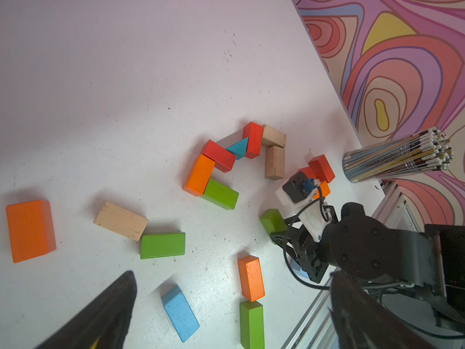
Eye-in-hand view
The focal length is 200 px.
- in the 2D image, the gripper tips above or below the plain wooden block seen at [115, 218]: below
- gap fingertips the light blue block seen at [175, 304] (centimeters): 22.7
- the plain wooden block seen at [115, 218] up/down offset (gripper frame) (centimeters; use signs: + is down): 8.0
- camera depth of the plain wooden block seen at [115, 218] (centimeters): 25.6
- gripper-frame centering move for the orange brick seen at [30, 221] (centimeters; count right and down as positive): [-22.5, 5.8]
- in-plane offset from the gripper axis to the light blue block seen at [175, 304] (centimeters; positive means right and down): [-7.6, 18.8]
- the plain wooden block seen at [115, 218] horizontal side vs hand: left
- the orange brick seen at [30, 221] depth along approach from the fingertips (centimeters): 11.0
